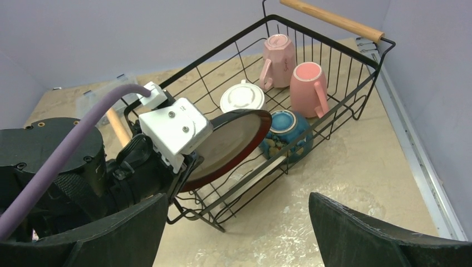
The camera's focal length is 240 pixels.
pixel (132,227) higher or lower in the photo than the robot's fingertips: lower
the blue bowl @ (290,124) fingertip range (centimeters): 34.5
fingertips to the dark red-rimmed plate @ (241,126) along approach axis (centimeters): 18.9
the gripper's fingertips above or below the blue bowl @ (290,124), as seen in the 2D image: below
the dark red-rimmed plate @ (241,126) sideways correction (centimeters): right by 0.7
